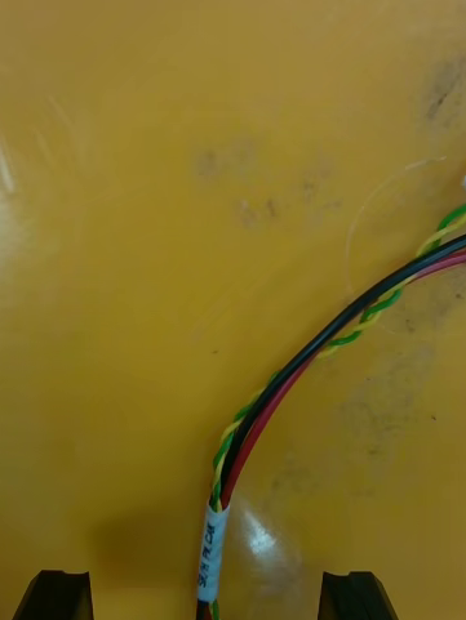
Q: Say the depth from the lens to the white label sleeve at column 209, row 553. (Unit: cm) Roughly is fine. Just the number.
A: 10
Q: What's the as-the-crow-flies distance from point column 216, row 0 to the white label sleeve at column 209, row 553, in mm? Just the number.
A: 101
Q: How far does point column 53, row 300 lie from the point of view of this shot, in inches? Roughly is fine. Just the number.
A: 3
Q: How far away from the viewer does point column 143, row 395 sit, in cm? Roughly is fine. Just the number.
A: 9
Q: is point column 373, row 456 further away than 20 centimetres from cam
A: No
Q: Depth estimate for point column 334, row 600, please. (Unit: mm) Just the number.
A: 92
